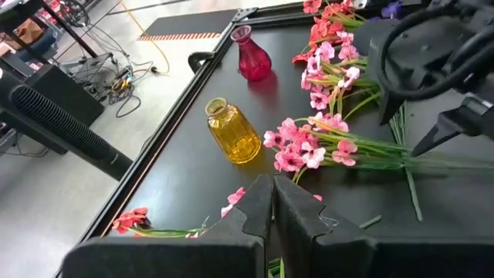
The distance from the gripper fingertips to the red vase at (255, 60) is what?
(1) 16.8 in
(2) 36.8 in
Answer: (1) 16.8 in
